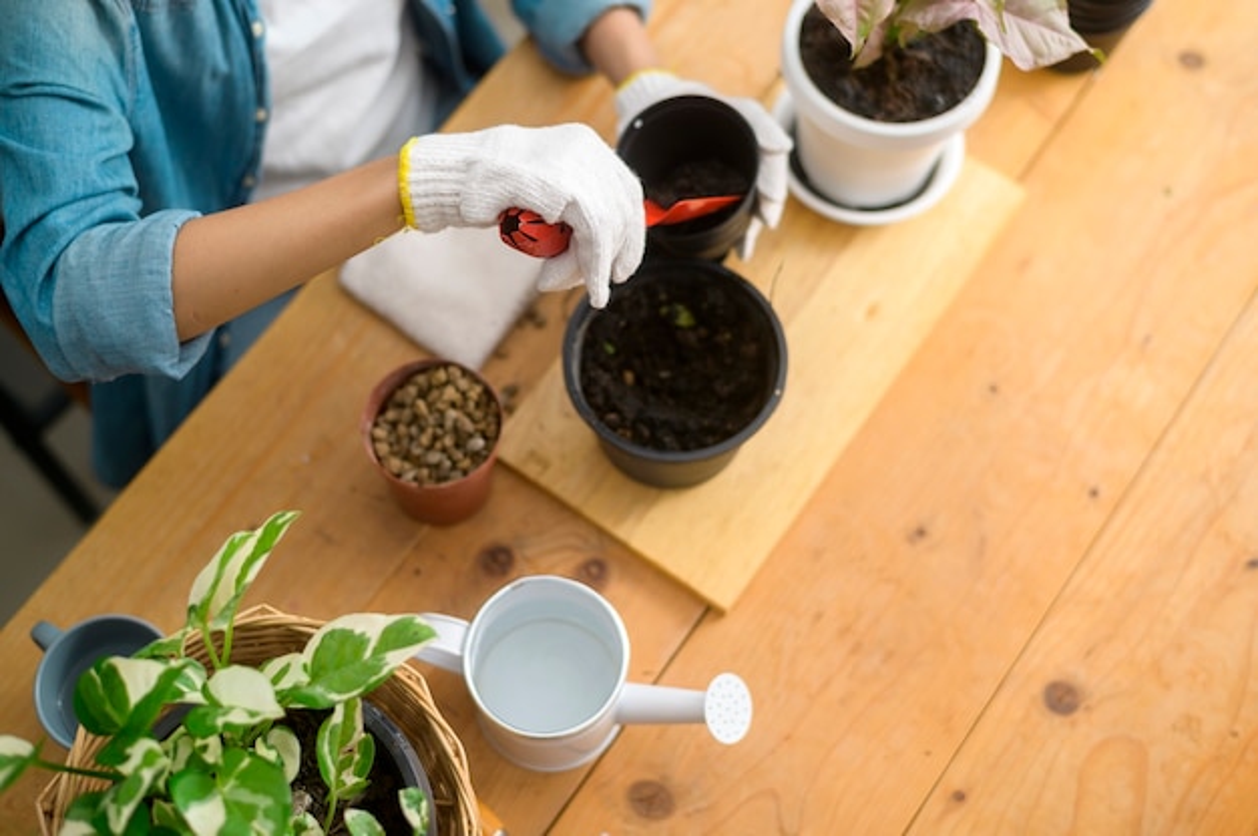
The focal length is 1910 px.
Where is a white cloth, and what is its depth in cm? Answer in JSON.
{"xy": [447, 288], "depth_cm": 147.7}
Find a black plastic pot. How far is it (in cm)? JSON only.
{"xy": [710, 326], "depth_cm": 141.4}
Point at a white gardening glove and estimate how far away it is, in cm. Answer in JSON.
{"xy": [537, 187], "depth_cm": 130.7}
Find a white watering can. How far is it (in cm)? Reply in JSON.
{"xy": [565, 676], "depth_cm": 134.9}
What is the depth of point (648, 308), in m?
1.415
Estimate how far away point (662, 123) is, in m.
1.404
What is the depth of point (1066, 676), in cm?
138.8
